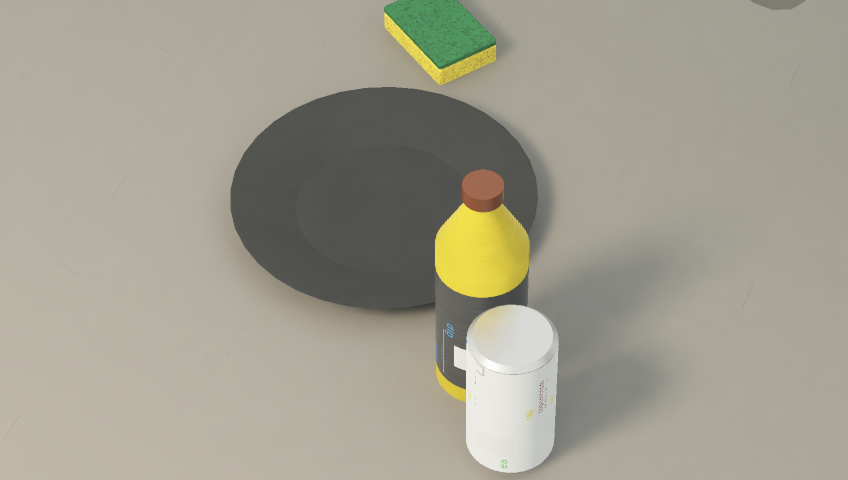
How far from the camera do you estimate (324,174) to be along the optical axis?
2168 millimetres

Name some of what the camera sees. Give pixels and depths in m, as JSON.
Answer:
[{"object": "bottle", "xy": [475, 271], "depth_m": 1.901}, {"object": "can", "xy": [511, 388], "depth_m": 1.883}]

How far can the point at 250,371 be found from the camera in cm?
202.9

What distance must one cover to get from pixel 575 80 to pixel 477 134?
0.384ft

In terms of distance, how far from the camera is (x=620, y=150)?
219.0cm

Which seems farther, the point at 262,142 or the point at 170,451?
the point at 262,142

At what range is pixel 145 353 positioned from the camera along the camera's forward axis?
6.702ft

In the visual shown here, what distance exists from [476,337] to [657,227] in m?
0.294

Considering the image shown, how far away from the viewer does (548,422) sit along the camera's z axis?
1.934 metres

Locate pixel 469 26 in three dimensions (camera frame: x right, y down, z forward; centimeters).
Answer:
(3.9, -18.3, 225.7)

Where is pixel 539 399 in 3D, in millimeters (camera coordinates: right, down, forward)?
(83, 115, 1902)

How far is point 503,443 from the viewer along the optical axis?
1.930m

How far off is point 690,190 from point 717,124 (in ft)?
0.268

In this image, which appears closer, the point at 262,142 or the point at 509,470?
the point at 509,470

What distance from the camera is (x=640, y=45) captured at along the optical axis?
227.7cm

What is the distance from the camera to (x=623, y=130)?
7.237 ft

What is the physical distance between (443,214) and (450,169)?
0.051m

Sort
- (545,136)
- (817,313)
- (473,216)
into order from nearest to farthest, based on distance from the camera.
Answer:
(473,216) < (817,313) < (545,136)
